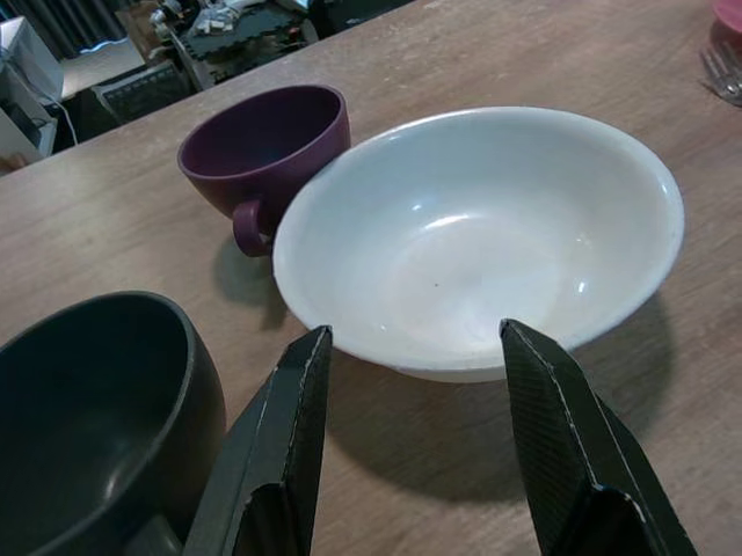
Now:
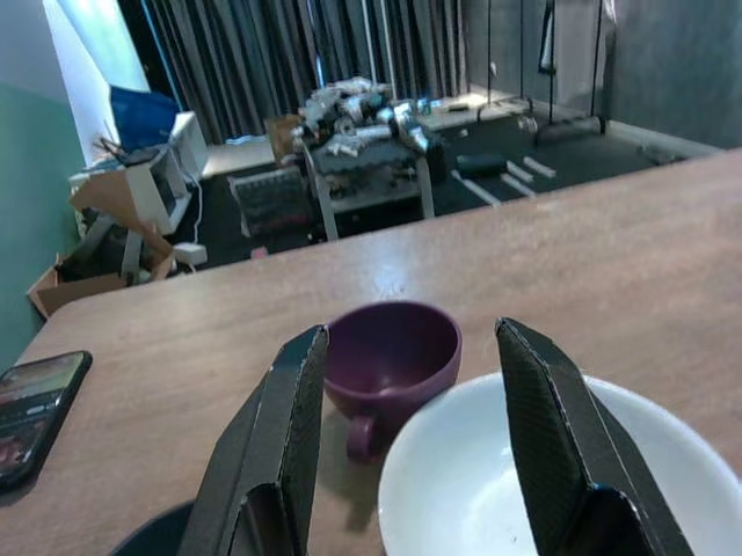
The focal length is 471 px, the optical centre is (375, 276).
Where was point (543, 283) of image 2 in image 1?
[438, 71]
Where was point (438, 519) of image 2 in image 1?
[353, 283]
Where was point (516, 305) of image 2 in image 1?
[413, 96]
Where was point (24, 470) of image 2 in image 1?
out of view
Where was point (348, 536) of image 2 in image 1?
[266, 335]
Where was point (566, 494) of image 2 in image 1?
on the gripper
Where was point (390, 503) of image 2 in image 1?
[289, 267]
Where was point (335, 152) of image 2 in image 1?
[206, 29]
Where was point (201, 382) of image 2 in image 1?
[78, 252]
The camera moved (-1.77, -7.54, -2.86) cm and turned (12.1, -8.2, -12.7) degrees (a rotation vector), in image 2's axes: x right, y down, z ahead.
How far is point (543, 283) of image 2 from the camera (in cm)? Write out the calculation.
In image 1: (438, 71)
Lens distortion: small
Without the rotation = (438, 71) rotated by (-12.1, 8.2, 12.7) degrees = (534, 200)
Shift in y = 200 - 283 = -83 px
Pixels from centre = 200 - 276 = -76 px
Depth = (focal length · move down - pixels from centre · move ahead) / shift = (471 · (-7.54) - (-76) · (-2.86)) / (-83) = (-3551.34 - 217.36) / (-83) = -3768.7 / (-83) = 45.4 cm
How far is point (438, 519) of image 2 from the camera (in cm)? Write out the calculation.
In image 1: (353, 283)
Lens distortion: small
Without the rotation = (353, 283) rotated by (-12.1, 8.2, 12.7) degrees = (408, 386)
Shift in y = 386 - 519 = -133 px
Pixels from centre = 386 - 276 = 110 px
Depth = (focal length · move down - pixels from centre · move ahead) / shift = (471 · (-7.54) - 110 · (-2.86)) / (-133) = (-3551.34 - (-314.6)) / (-133) = -3236.74 / (-133) = 24.3 cm
